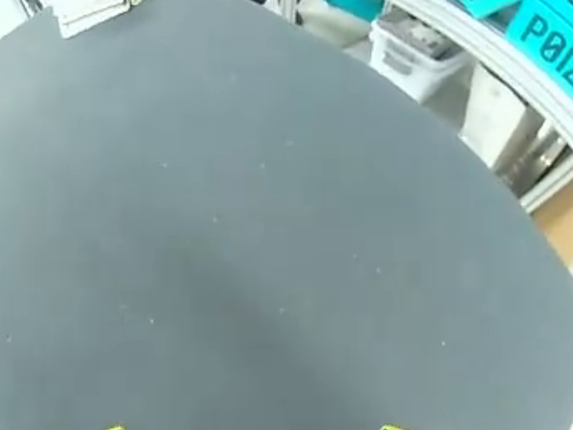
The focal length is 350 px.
The point at (357, 22) — depth? (Unit: centimetres) No need to be exact.
=> 185 centimeters
The point at (39, 142) — depth? (Unit: centimetres) No need to be exact.
=> 38 centimeters
The point at (119, 425) — depth? (Unit: centimetres) No need to be exact.
=> 23 centimeters
The point at (225, 304) — depth? (Unit: centimetres) No need to be exact.
=> 30 centimeters
